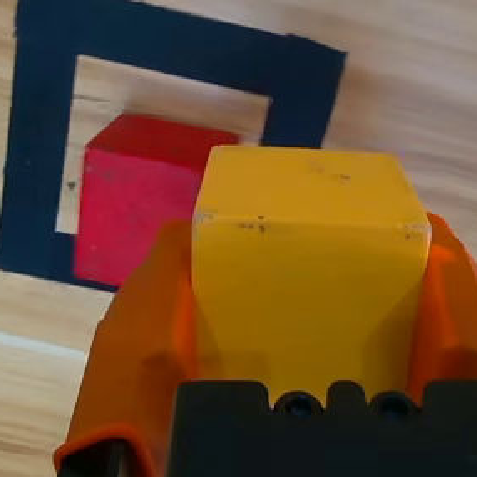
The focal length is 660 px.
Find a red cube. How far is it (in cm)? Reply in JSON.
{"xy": [143, 174], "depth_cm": 17.7}
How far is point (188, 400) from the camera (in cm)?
8.0
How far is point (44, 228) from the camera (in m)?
0.228
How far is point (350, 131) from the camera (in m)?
0.212
